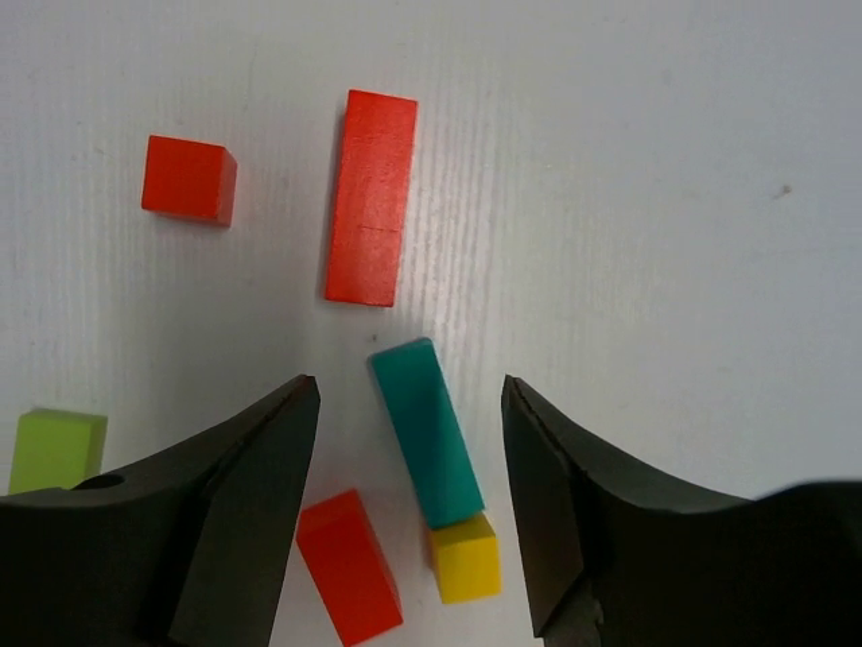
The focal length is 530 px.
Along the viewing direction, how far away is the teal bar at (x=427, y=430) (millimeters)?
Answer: Around 211 millimeters.
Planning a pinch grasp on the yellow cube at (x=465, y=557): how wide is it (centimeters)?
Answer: Around 2.6 centimeters, I'd say.
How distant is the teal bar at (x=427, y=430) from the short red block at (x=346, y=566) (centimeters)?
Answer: I'd say 5.9 centimeters.
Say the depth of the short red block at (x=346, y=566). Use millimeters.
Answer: 199 millimeters or so.
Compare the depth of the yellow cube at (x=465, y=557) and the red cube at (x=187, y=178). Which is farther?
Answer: Looks like the yellow cube.
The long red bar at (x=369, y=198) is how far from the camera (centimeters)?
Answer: 18.8 centimeters from the camera.
